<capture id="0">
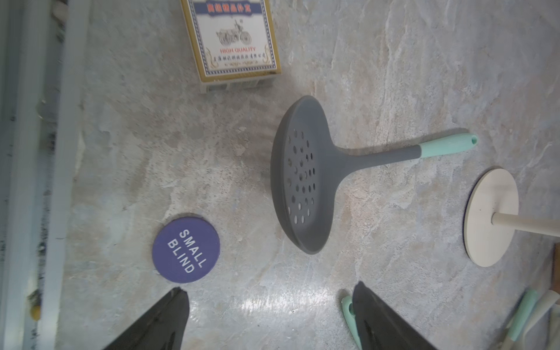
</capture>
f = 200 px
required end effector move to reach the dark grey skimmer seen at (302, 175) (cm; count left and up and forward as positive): [-2.2, 2.9, 6.5]
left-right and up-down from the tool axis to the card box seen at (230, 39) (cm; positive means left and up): [2.8, 11.0]
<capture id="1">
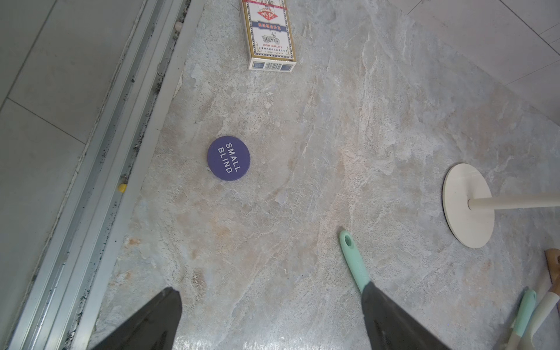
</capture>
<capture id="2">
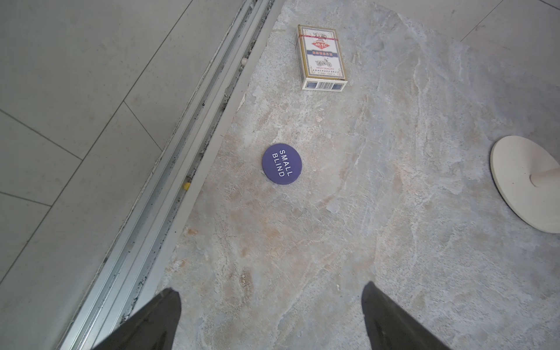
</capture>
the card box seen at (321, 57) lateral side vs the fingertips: right
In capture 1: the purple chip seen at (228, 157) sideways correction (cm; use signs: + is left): 4.8
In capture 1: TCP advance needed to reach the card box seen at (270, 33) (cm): 22.9
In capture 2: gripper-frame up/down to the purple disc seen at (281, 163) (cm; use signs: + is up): 0.5
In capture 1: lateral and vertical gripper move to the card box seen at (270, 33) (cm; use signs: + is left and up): [0.2, 13.4]
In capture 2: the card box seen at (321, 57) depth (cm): 26.6
